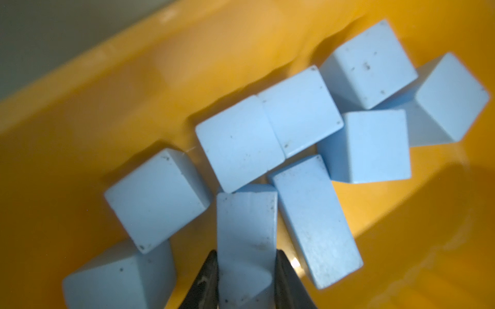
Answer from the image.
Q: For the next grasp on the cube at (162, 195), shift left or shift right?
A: Left.
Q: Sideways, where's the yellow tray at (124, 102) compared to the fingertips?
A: Left by 38 mm.
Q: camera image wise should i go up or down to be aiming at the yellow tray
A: Up.
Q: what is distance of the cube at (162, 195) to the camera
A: About 69 mm.
